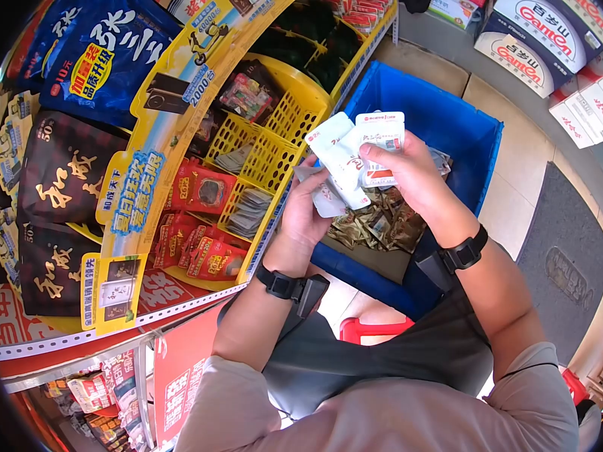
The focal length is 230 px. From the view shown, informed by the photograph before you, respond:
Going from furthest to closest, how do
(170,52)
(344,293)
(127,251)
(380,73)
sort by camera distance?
(344,293), (380,73), (127,251), (170,52)

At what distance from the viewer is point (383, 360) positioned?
0.356 m

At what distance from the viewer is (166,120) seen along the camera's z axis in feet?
0.727

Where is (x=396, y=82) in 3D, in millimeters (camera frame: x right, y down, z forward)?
(274, -425, 549)

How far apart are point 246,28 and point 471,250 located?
0.430m

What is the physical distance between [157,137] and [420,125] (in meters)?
0.782

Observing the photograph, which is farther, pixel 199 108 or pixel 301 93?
pixel 301 93

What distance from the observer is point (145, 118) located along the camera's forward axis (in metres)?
0.192

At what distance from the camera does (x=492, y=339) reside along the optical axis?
0.236 m

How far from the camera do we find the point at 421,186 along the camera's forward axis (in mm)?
255

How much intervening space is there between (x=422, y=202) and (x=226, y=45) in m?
0.335

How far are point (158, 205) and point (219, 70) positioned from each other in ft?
0.663

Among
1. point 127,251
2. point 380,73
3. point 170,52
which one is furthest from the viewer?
point 380,73

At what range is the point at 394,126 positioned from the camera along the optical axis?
0.286 m

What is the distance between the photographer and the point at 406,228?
0.769 meters

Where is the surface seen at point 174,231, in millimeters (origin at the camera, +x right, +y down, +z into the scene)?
(-337, 16, 547)

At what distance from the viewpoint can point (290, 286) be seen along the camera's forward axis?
33.2 centimetres

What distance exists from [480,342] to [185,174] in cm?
76.4

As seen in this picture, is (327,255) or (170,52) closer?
(170,52)

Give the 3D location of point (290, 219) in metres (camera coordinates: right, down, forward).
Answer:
(-0.017, -0.009, 0.341)

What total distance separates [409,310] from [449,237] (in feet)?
1.061

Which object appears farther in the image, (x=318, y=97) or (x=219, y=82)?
(x=318, y=97)

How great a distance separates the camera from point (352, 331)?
779mm
